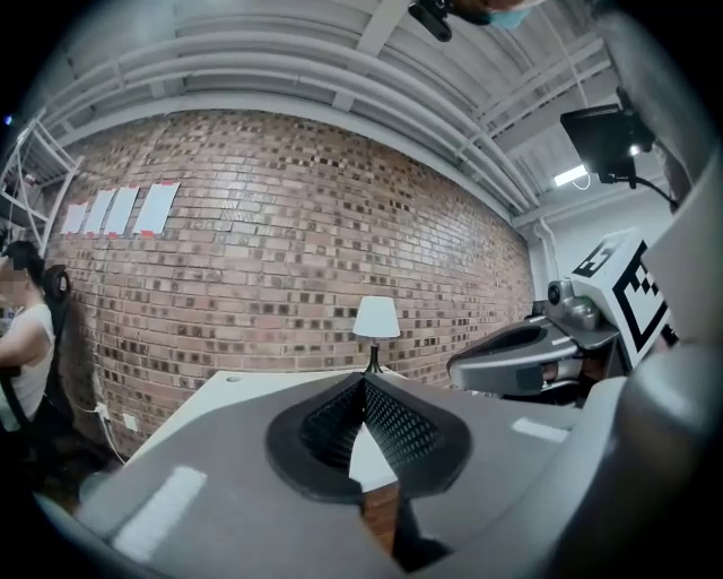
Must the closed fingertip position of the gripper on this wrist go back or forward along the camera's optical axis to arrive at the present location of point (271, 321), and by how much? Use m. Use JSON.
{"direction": "forward", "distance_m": 0.573}

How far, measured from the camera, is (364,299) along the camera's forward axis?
75.3cm

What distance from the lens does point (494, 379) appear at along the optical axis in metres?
0.093

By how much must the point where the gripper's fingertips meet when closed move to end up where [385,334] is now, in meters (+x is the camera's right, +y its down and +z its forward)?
(0.092, 0.128, 0.561)

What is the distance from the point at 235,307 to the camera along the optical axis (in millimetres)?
626

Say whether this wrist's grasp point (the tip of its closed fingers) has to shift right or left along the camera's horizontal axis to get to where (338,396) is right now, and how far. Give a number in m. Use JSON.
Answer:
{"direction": "left", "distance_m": 0.019}

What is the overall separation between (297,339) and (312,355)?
3.94 inches

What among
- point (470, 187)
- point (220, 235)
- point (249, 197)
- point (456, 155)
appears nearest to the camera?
point (220, 235)

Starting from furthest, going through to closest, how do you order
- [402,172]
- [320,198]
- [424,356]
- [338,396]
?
[402,172], [424,356], [320,198], [338,396]

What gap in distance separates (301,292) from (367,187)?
0.770 meters

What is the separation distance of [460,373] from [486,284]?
5.608 feet

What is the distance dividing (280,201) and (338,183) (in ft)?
1.171

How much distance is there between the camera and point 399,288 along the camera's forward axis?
3.194 feet

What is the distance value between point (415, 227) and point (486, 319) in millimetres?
1075

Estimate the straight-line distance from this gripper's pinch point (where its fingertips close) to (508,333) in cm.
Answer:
14.1

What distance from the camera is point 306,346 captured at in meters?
0.730

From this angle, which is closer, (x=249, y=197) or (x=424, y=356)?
(x=249, y=197)

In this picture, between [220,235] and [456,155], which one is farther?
[456,155]

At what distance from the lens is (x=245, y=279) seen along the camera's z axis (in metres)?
0.657

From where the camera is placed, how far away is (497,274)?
155.6cm

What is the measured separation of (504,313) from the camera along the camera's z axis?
5.039 feet

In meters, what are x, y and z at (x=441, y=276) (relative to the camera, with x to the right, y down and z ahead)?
(0.566, -0.091, 1.138)

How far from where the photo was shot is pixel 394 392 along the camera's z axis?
0.075 meters

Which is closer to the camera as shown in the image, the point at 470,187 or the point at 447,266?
the point at 447,266

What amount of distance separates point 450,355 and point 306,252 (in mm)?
1147

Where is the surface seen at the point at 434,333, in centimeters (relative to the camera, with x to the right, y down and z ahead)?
(48.0, 28.7, 104.7)

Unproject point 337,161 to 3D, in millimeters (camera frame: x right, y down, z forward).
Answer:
(-151, -812, 922)
